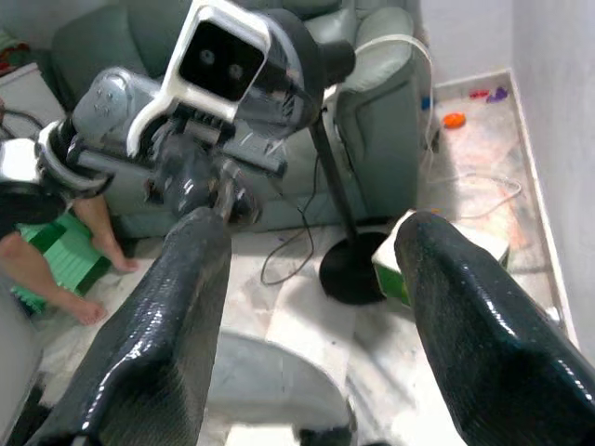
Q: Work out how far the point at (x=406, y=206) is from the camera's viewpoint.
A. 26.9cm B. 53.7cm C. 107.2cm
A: C
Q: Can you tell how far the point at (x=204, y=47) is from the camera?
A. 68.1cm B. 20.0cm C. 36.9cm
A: B
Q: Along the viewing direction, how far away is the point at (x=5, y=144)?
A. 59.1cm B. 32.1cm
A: B
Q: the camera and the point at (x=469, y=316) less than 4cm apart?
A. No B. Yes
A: A
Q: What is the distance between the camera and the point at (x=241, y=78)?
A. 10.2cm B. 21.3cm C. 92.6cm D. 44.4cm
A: B
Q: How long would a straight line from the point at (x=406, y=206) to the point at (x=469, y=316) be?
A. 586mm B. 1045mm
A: B
